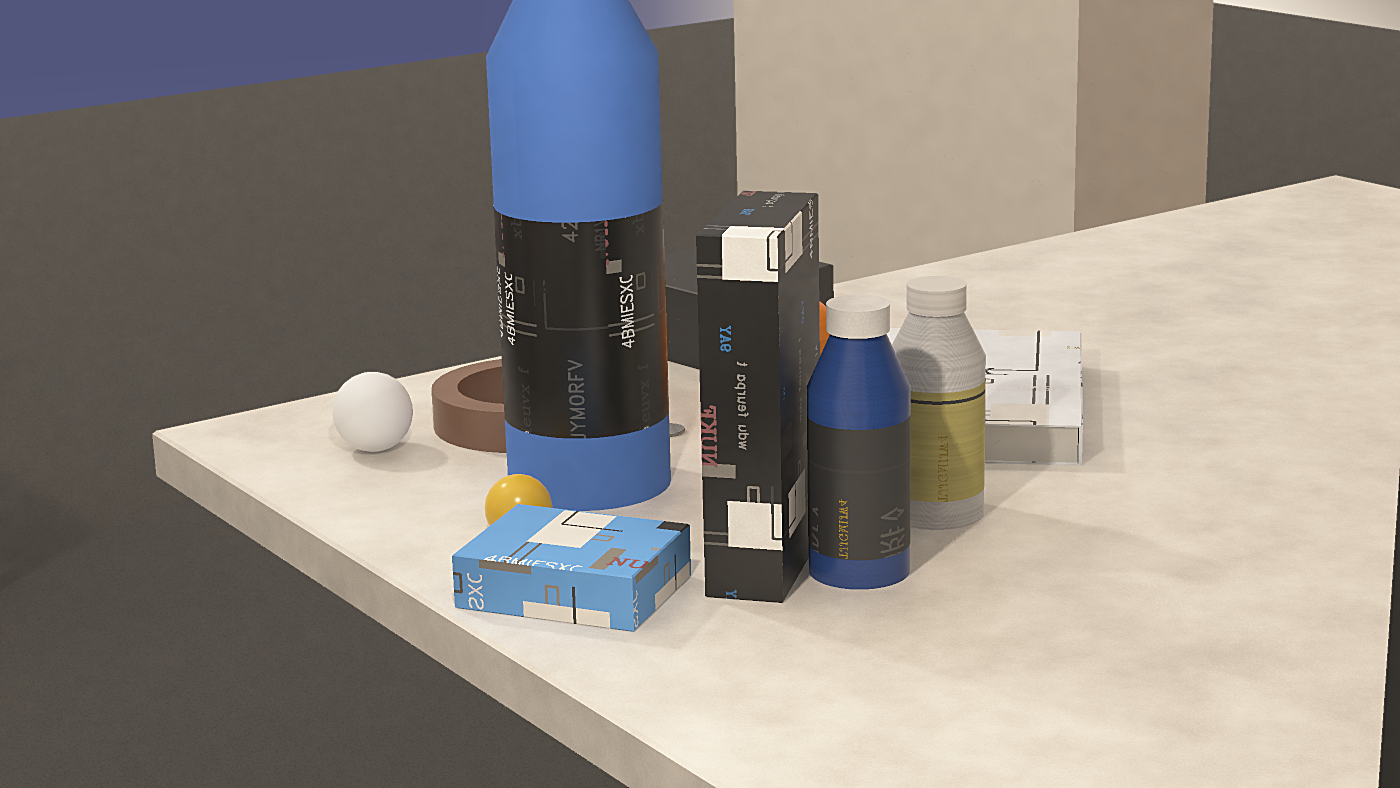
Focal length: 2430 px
**How much distance separates the camera from the box at (572, 567)?**
Roughly 1.12 m from the viewpoint.

**How much distance separates the camera from the bottle at (944, 404)?**
Roughly 1.21 m from the viewpoint.

**How much distance separates the camera from the spot at pixel (561, 457)?**
Roughly 1.27 m from the viewpoint.

**How much distance separates the camera from the ball at (372, 411)?**
Roughly 1.35 m from the viewpoint.

